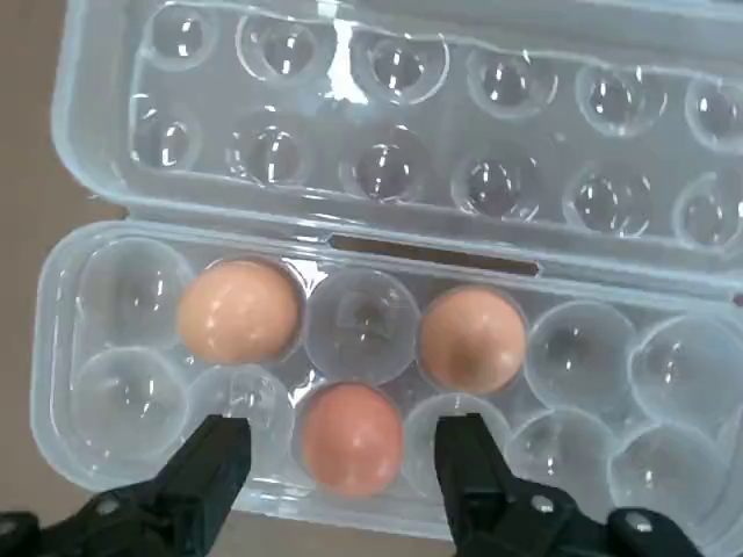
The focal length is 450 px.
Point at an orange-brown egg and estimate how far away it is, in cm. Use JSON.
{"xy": [238, 312], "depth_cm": 16.7}
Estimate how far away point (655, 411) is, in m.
0.196
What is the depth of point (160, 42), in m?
0.187
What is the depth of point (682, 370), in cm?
20.1
